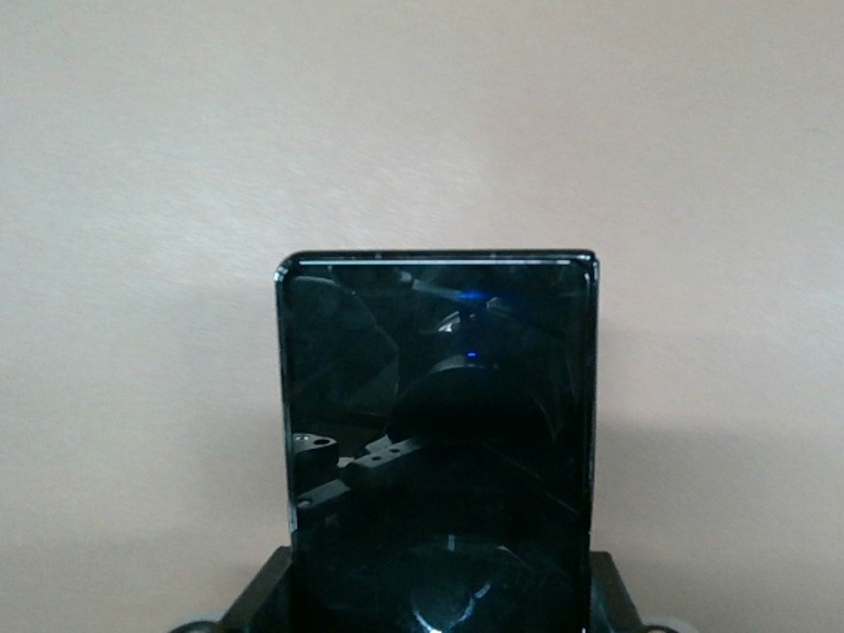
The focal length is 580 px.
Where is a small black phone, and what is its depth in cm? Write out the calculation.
Position in the image: (437, 369)
Edges: (287, 477), (592, 477)
Size in the image = 592 - 287 = 305 px
Actual size ≈ 6.7 cm
Depth = focal length · actual size / size in the image = 580 · 6.7 / 305 = 12.7 cm
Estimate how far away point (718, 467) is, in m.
0.20
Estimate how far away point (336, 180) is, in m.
0.19
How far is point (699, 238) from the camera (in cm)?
20.0
